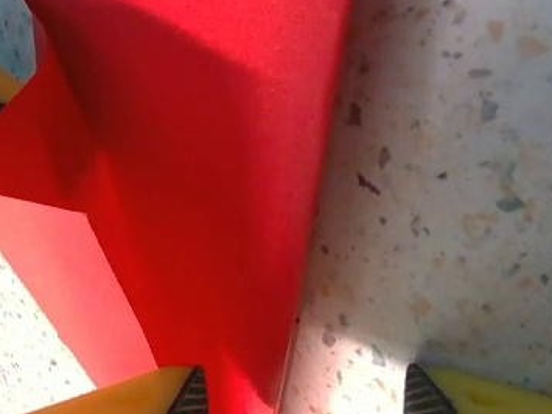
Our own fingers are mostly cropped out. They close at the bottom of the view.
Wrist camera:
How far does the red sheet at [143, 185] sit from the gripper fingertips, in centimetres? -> 4.8
